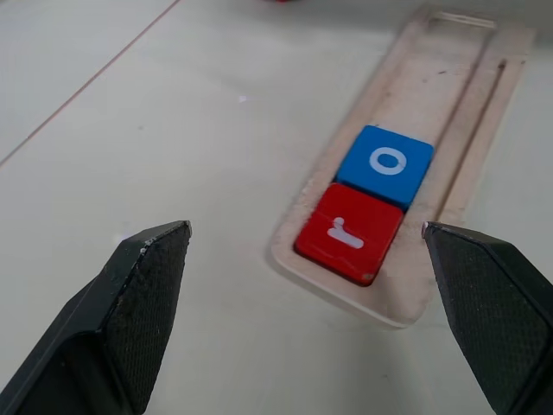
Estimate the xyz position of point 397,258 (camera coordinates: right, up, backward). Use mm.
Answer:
(43, -17, -119)

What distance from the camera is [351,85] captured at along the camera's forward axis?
171 mm

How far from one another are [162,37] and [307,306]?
7.40 inches

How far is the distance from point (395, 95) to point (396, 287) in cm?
9.3

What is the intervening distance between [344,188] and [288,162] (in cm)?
3.3

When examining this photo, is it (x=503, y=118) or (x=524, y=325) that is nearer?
(x=524, y=325)

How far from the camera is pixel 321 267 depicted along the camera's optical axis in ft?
0.400

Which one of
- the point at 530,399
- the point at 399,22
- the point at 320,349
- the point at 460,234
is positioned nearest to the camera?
the point at 530,399

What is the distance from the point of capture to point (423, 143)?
0.136 m

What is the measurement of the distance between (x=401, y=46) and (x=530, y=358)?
0.160 meters

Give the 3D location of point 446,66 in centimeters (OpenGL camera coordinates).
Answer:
(8.3, 7.0, -16.4)

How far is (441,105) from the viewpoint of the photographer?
152mm

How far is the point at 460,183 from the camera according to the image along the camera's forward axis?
0.129 meters

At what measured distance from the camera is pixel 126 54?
21.0cm

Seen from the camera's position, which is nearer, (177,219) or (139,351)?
(139,351)

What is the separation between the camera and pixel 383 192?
5.00 inches

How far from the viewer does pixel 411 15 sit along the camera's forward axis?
185 millimetres

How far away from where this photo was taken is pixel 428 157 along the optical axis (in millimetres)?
132

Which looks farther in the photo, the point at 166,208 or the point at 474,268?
the point at 166,208

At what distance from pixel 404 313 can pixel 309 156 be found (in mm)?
77

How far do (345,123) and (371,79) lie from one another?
3.1 centimetres

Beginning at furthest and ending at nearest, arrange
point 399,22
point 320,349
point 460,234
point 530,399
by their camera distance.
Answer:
point 399,22
point 320,349
point 460,234
point 530,399

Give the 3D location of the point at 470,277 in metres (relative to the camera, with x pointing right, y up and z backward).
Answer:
(0.045, -0.016, -0.077)
